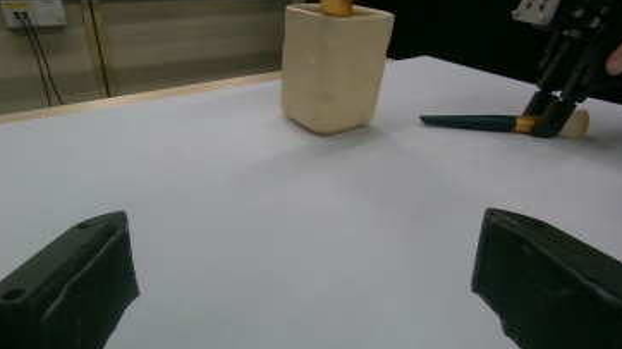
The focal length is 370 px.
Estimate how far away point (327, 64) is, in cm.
32.9
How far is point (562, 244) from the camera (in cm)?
7.4
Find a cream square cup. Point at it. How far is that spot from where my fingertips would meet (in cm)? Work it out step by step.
Where the fingertips would meet: pixel (298, 226), depth ≈ 11.4 cm
Cream square cup: pixel (335, 47), depth ≈ 32.0 cm
Forward = object depth − fingertip depth = 32.0 − 11.4 = 20.6 cm
Right of the fingertips ≈ 5.0 cm
Down from the fingertips ≈ -14.0 cm
Distance = √(forward² + right² + down²) = √(20.6² + 5.0² + (-14.0)²) = 25.4 cm
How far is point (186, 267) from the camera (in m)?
0.216
